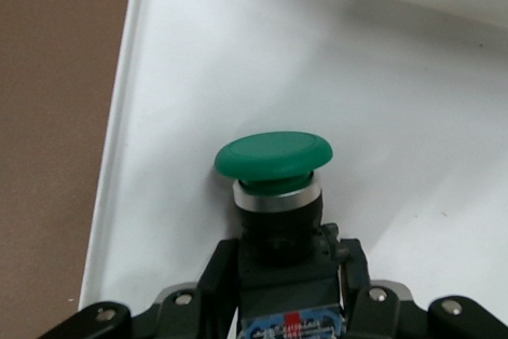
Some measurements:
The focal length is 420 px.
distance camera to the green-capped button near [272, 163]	5.5 in
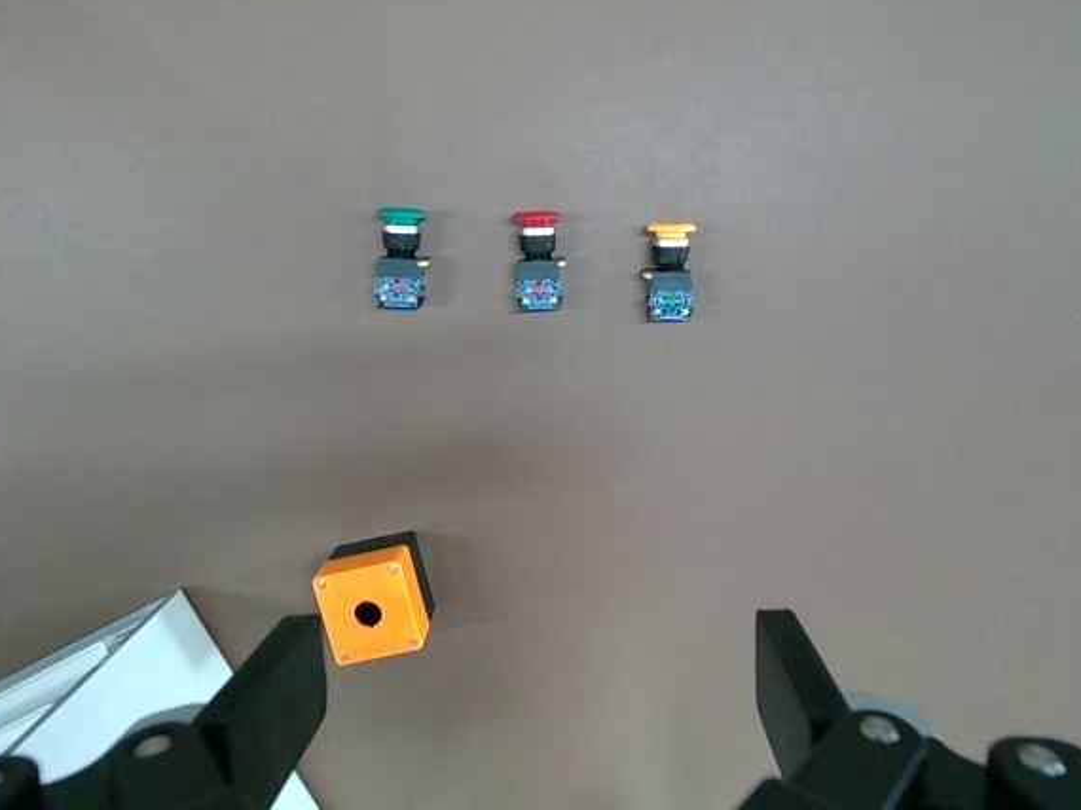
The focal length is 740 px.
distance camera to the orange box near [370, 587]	22.7 in
